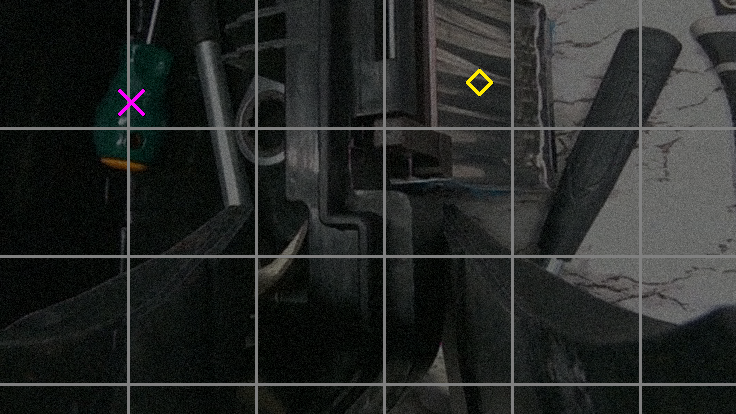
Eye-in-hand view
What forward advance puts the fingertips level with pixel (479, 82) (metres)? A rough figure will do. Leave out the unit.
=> 0.04
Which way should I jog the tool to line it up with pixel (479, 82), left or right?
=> right
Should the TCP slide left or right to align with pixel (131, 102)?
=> left
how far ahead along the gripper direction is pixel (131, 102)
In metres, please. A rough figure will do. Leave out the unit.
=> 0.10
